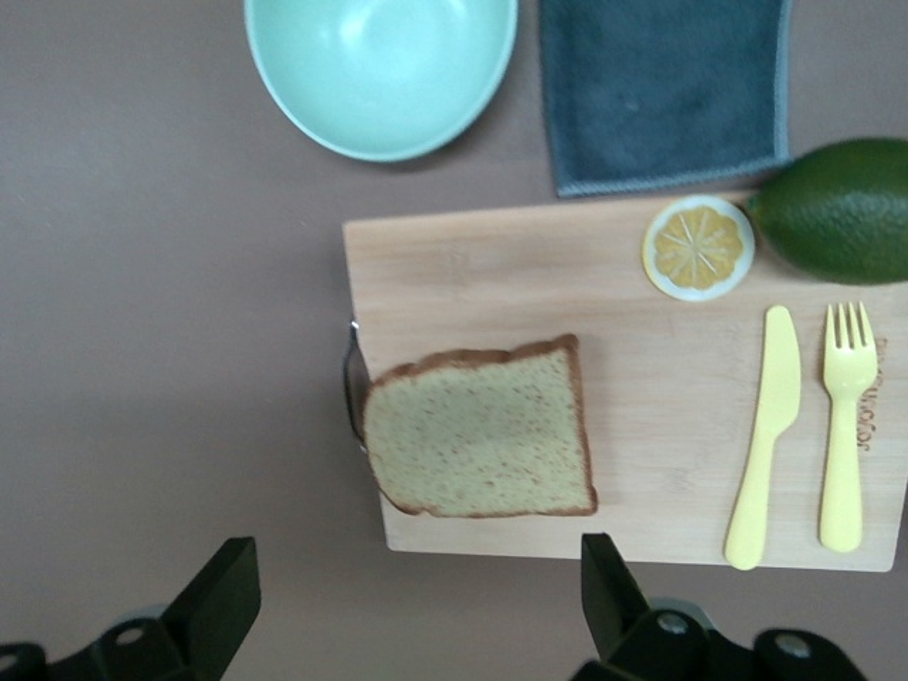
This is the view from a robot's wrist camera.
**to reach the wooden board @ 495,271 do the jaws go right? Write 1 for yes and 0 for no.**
1

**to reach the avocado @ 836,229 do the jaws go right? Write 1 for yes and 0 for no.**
1

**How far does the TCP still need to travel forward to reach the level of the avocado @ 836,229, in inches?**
about 3.3 in

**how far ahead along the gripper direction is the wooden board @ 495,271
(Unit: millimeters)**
about 176 mm

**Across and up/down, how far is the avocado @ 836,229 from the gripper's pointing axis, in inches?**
right: 7.0 in / up: 3.9 in

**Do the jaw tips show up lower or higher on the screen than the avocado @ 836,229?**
lower

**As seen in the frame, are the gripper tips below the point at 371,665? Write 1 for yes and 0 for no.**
0

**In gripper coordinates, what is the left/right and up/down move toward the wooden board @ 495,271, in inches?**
right: 1.4 in / up: 3.2 in

